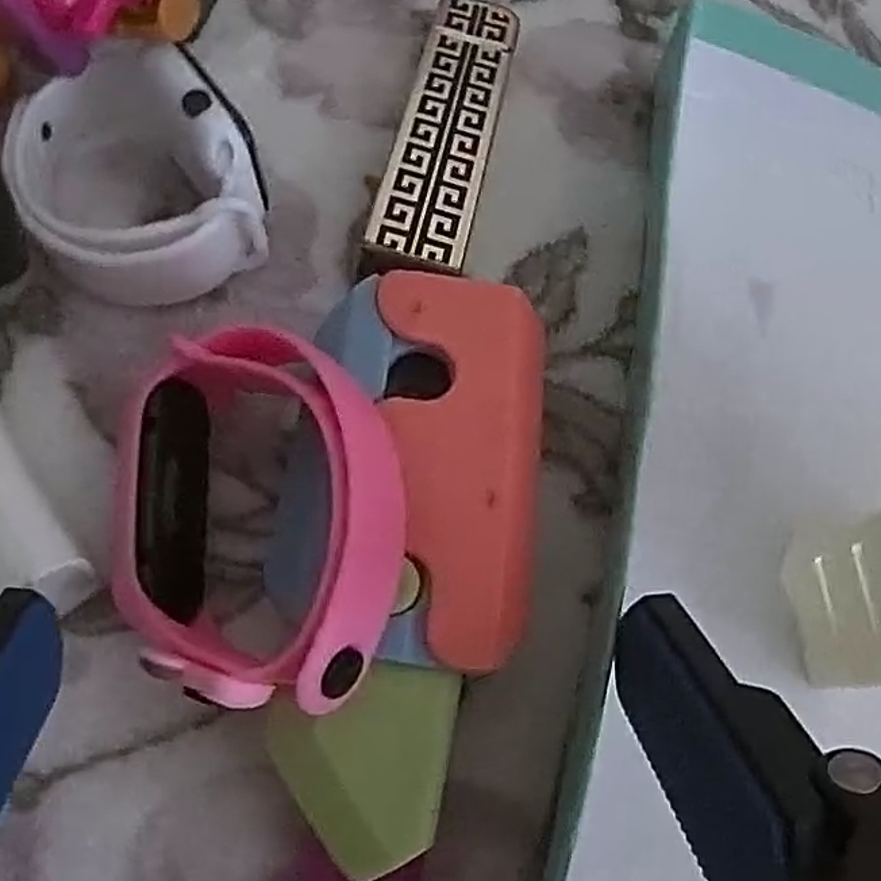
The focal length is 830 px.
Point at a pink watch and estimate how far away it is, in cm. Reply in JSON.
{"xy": [161, 574], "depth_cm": 13.2}
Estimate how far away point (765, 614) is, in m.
0.144
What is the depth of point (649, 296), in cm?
15.0
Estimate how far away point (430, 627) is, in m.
0.122
